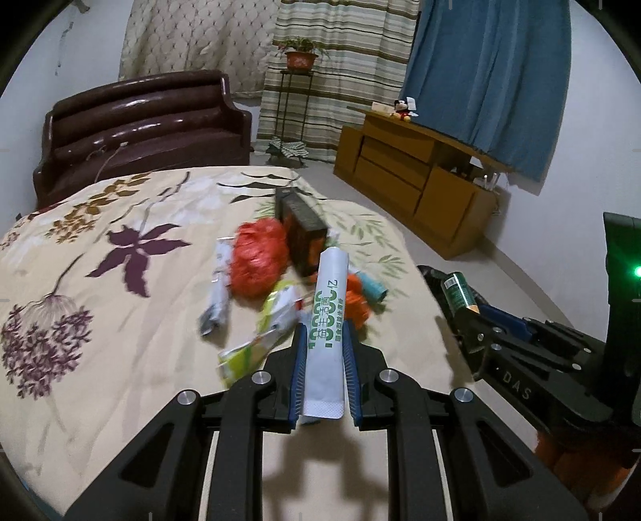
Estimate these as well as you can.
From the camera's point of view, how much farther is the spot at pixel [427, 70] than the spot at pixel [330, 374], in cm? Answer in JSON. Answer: {"answer_cm": 132}
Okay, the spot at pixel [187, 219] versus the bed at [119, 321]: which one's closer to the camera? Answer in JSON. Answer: {"answer": "bed at [119, 321]"}
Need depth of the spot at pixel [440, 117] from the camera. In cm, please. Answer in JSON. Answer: {"answer_cm": 153}
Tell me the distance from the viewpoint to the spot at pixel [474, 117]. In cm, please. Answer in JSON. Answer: {"answer_cm": 132}
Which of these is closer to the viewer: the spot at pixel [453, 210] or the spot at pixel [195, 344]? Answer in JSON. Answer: {"answer": "spot at pixel [195, 344]"}
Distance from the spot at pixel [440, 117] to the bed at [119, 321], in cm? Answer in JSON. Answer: {"answer_cm": 217}
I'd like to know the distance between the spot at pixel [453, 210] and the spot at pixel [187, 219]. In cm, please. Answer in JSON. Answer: {"answer_cm": 138}
